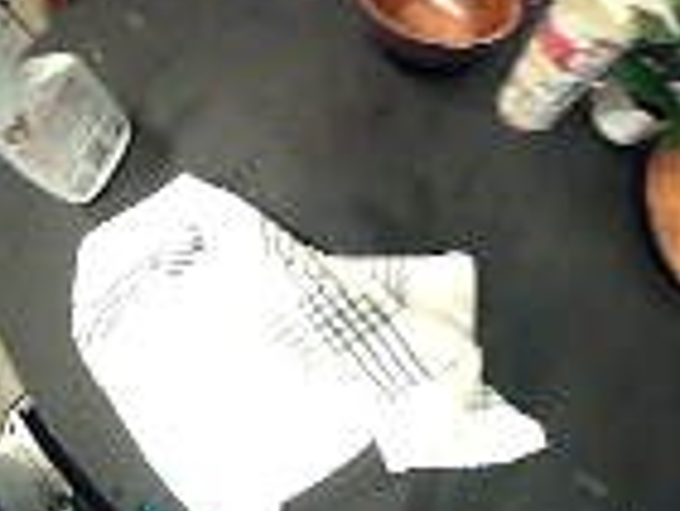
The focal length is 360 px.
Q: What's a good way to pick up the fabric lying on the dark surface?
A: Pinch a corner or edge and lift gently.
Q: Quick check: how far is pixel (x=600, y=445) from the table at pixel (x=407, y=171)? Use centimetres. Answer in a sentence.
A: Taking depth into account, pixel (x=600, y=445) and the table at pixel (x=407, y=171) are 35.8cm apart.
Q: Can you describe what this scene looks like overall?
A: A white cloth with dark crossing stripes lies rumpled on a dark grey surface. Around it are a shiny copper-brown bowl, a pale container with a red patch, some green leaves and a clear or whitish container. The picture is blurry, and the cloth is very brightly lit.
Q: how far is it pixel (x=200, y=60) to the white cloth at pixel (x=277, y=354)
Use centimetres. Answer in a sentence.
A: The distance of pixel (x=200, y=60) from the white cloth at pixel (x=277, y=354) is about 32.5cm.
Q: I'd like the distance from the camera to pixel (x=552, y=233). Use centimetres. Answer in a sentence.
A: The camera is separated from pixel (x=552, y=233) by 34.2cm.
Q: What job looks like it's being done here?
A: It may be folding or unfolding a cloth, though the photo alone doesn't make that certain.
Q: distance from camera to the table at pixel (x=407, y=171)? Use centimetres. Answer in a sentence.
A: The table at pixel (x=407, y=171) has a depth from the camera of 36.2cm.
